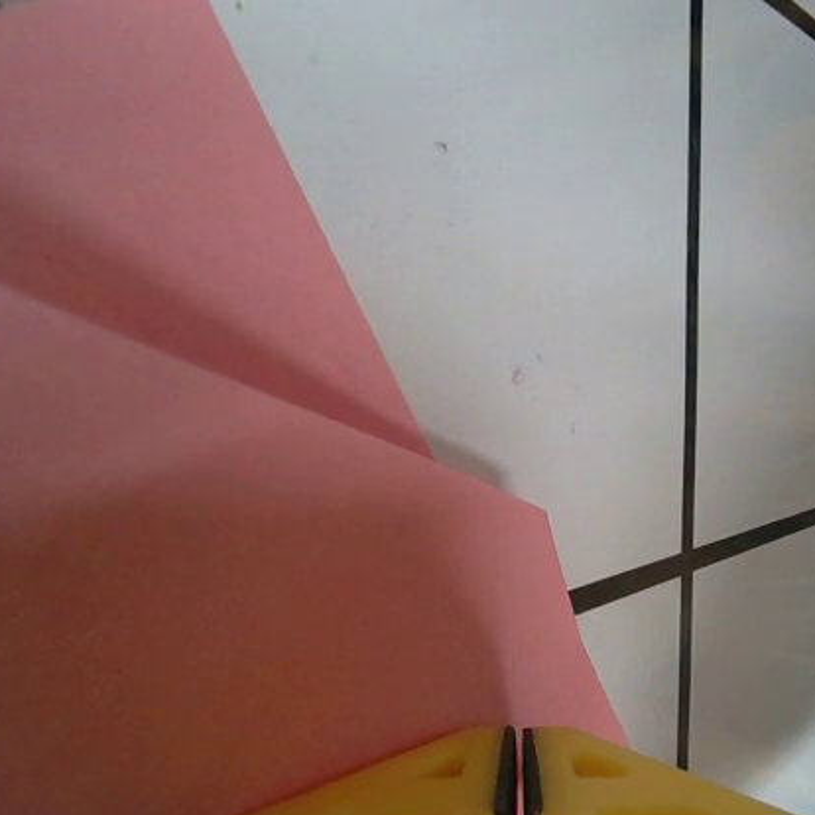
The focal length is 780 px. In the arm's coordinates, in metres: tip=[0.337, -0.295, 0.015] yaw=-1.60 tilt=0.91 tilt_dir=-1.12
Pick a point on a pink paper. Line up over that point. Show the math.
Pink paper: pixel (85, 156)
Going straight down, the gripper lands at: (477, 743)
Gap right in the picture: about -0.044 m
Gap up in the picture: about 0.062 m
Picture right, in the arm's axes = (cos(yaw), sin(yaw)) = (cos(-1.60), sin(-1.60)) = (-0.029, -1.000)
Picture up, in the arm's axes = (-sin(yaw), cos(yaw)) = (1.000, -0.029)
Move = gap right * picture right + gap up * picture up = -0.044 * (-0.029, -1.000) + 0.062 * (1.000, -0.029) = (0.063, 0.042) m
Target = tip + move = (0.337, -0.295) + (0.063, 0.042) = (0.400, -0.253) m
Length of the move = sqrt(0.063^2 + 0.042^2) = 0.076 m
Lined up already (within 0.02 m)? 0.076 >= 0.02, so no
